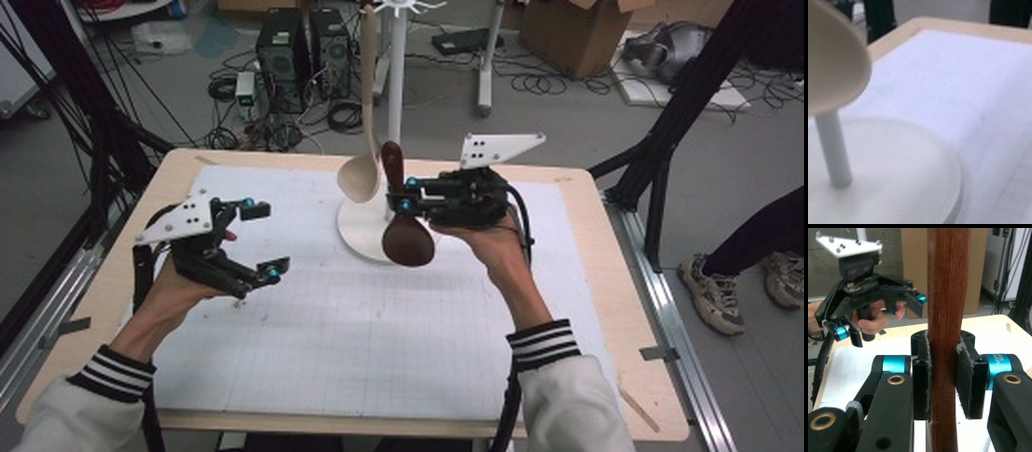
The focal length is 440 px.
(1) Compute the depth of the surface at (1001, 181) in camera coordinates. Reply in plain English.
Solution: The surface at (1001, 181) has a depth from the camera of 38.2 cm.
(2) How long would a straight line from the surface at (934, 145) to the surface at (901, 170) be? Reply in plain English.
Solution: The distance from the surface at (934, 145) to the surface at (901, 170) is 4.7 cm.
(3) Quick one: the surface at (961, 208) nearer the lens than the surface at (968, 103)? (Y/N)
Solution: Y
